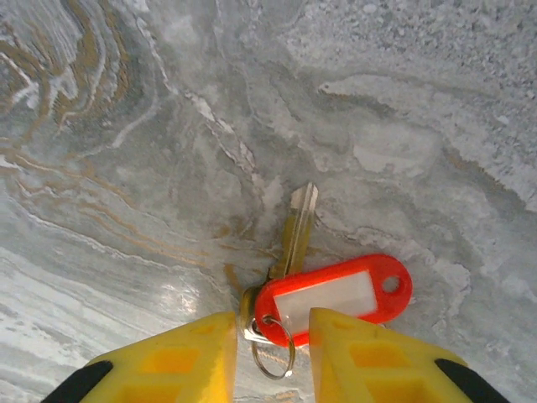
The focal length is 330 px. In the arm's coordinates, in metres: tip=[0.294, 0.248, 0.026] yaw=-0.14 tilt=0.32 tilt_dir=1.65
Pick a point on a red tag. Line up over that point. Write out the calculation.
Red tag: at (336, 295)
Where the gripper would land: (274, 315)
Error right in the picture: about 0.018 m
Error up in the picture: about 0.006 m
Picture right, in the arm's axes = (cos(yaw), sin(yaw)) = (cos(-0.14), sin(-0.14)) = (0.990, -0.140)
Picture up, in the arm's axes = (-sin(yaw), cos(yaw)) = (0.140, 0.990)
Move = error right * picture right + error up * picture up = 0.018 * (0.990, -0.140) + 0.006 * (0.140, 0.990) = (0.019, 0.003) m
Target = tip + move = (0.294, 0.248) + (0.019, 0.003) = (0.313, 0.251) m
Length of the move = sqrt(0.019^2 + 0.003^2) = 0.019 m
Lined up already (within 0.02 m)? 0.019 < 0.02, so yes
